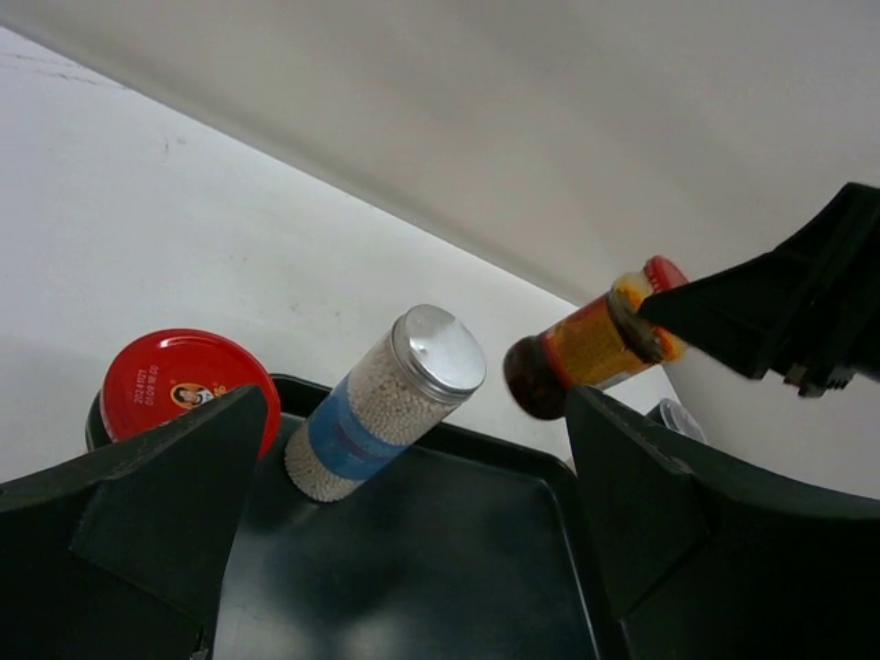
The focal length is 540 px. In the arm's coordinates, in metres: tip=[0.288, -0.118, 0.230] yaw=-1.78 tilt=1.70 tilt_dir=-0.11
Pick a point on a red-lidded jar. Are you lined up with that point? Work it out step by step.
Red-lidded jar: at (600, 344)
Where the gripper would land if lowered vertically: (162, 634)
Gap right in the image ≈ 0.168 m
Gap up in the image ≈ 0.161 m
Image right, in the arm's axes = (cos(yaw), sin(yaw)) = (cos(-1.78), sin(-1.78)) = (-0.208, -0.978)
Image up, in the arm's axes = (-sin(yaw), cos(yaw)) = (0.978, -0.208)
Move = gap right × image right + gap up × image up = 0.168 × (-0.208, -0.978) + 0.161 × (0.978, -0.208) = (0.123, -0.198) m
New position = tip + move = (0.288, -0.118) + (0.123, -0.198) = (0.411, -0.316) m
Distance to move = √(0.123² + (-0.198)²) = 0.233 m
Lined up (within 0.02 m)? 0.233 ≥ 0.02, so no
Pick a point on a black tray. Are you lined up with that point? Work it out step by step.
Black tray: at (459, 557)
Where the gripper would land if lowered vertically: (162, 634)
Gap right in the image ≈ 0.190 m
Gap up in the image ≈ 0.096 m
Image right, in the arm's axes = (cos(yaw), sin(yaw)) = (cos(-1.78), sin(-1.78)) = (-0.208, -0.978)
Image up, in the arm's axes = (-sin(yaw), cos(yaw)) = (0.978, -0.208)
Move = gap right × image right + gap up × image up = 0.190 × (-0.208, -0.978) + 0.096 × (0.978, -0.208) = (0.054, -0.206) m
New position = tip + move = (0.288, -0.118) + (0.054, -0.206) = (0.342, -0.324) m
Distance to move = √(0.054² + (-0.206)²) = 0.213 m
Lined up (within 0.02 m)? 0.213 ≥ 0.02, so no
